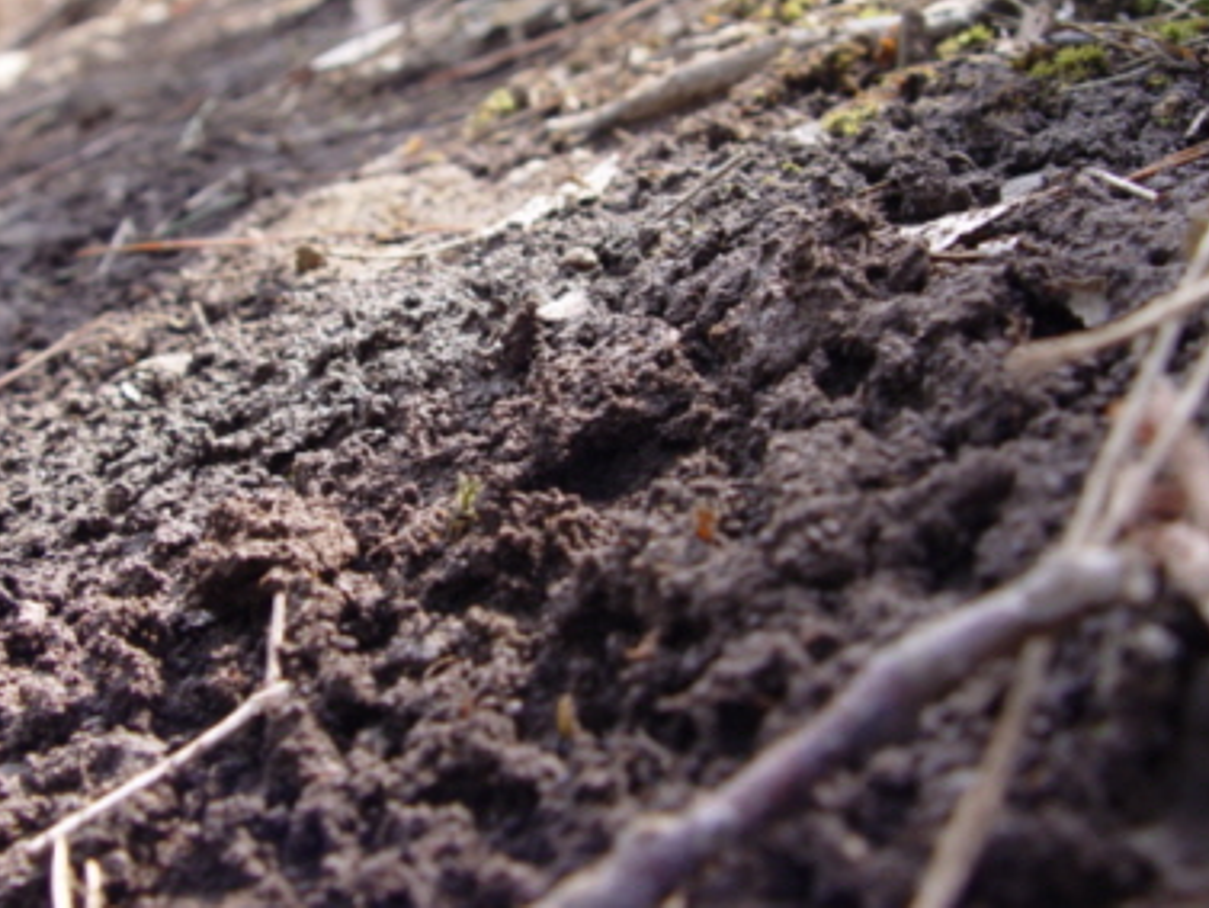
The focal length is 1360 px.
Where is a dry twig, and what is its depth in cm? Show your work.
Position in the image: (675, 91)
Endpoints: (549, 133), (784, 46)
Size in the image = √((784 − 549)² + (133 − 46)²) = 251 px
Physical size ≈ 7.7 cm
Depth = focal length × physical size ÷ size in the image = 1360 × 7.7 ÷ 251 = 41.7 cm
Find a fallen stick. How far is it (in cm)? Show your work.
Position in the image: (184, 752)
Endpoints: (33, 855), (283, 640)
Size in the image = √((283 − 33)² + (855 − 640)²) = 330 px
Physical size ≈ 6.0 cm
Depth = focal length × physical size ÷ size in the image = 1360 × 6.0 ÷ 330 = 24.7 cm
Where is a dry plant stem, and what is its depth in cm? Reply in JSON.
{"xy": [1194, 280], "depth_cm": 21.4}
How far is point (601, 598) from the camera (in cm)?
23.7
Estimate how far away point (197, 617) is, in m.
0.27
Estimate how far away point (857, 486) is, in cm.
22.7
